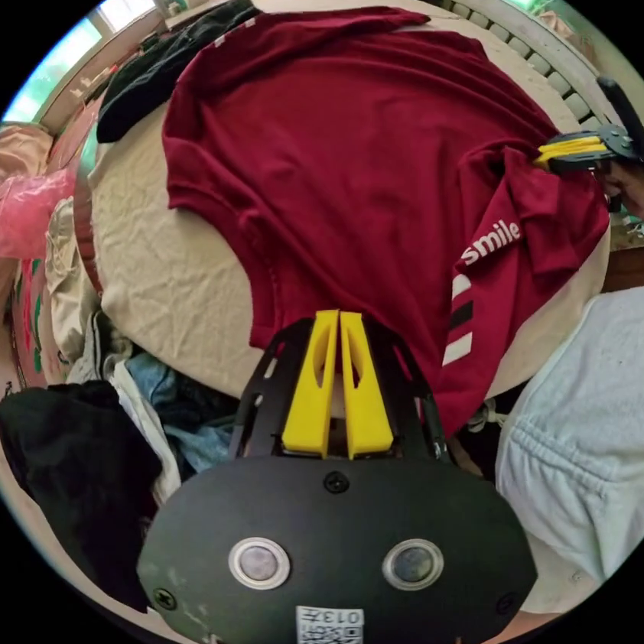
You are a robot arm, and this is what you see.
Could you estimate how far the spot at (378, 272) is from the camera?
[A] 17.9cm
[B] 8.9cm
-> [A]
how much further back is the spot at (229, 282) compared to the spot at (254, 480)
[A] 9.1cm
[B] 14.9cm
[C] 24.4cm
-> [B]
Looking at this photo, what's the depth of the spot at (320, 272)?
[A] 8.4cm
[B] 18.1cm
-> [B]
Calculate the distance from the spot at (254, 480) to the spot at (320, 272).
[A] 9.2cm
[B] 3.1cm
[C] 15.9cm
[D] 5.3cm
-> [C]
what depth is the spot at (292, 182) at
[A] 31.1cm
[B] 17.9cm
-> [B]
